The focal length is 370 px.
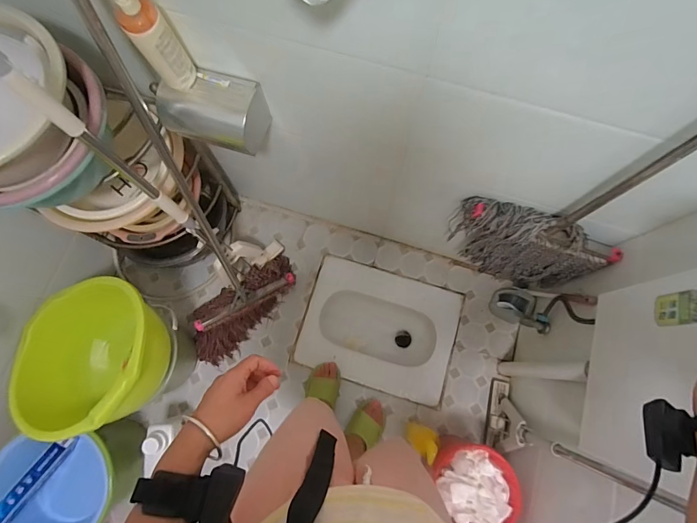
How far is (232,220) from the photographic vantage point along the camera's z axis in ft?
4.693

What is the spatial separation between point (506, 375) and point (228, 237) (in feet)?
3.757

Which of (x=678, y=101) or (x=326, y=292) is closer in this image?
(x=678, y=101)

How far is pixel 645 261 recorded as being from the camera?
82.6 cm

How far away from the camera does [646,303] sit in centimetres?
67.0

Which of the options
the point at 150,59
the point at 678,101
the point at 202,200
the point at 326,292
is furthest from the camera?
the point at 326,292

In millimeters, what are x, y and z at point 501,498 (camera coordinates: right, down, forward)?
(418, 647, 1011)

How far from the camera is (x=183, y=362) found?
132.2 cm

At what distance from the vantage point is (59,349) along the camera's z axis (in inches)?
40.42

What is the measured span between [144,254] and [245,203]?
1.337ft

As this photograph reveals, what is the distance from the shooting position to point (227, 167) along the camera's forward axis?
135.2cm

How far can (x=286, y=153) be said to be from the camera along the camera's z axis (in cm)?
135.9

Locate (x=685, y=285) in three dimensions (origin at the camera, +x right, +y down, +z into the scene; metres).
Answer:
(0.547, 0.038, 0.601)

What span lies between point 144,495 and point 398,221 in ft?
3.745

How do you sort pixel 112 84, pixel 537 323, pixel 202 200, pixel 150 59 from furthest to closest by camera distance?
pixel 202 200 → pixel 537 323 → pixel 112 84 → pixel 150 59

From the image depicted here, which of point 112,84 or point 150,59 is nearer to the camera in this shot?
point 150,59

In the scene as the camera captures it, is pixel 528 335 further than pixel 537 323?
Yes

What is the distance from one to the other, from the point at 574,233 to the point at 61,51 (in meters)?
1.086

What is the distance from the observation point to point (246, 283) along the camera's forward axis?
4.270 feet

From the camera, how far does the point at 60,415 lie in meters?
1.028

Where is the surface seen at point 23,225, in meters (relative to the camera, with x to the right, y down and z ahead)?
(-0.885, -0.098, 1.008)

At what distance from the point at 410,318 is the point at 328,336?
33.2 cm

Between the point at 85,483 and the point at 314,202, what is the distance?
1.107 m
